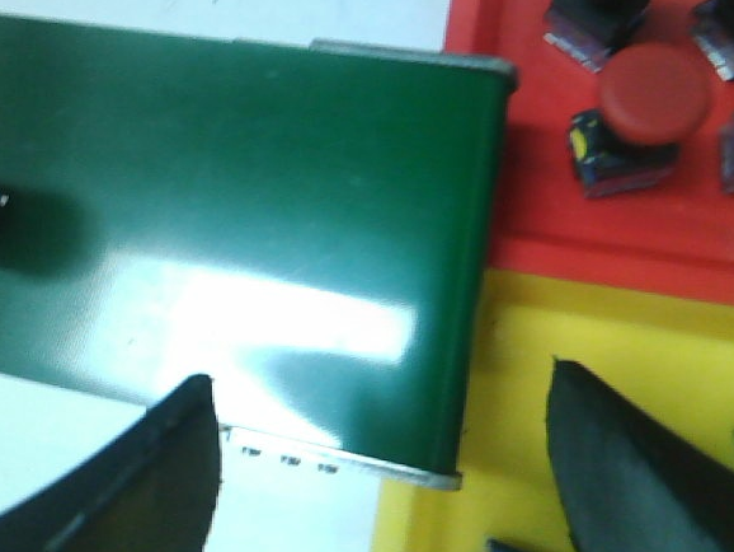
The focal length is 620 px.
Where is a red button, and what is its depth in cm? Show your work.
Pixel: (653, 90)
Opposite edges: (655, 43), (655, 144)
Apparent span = 144 - 43 = 101 px
Real span ≈ 3.7 cm
Depth = focal length * real span / apparent span = 620 * 3.7 / 101 = 22.7 cm
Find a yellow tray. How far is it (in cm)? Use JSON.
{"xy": [704, 366], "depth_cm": 26.8}
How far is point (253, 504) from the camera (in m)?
0.284
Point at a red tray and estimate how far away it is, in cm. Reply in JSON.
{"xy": [683, 239], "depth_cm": 27.6}
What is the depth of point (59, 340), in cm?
23.6
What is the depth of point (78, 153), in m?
0.249
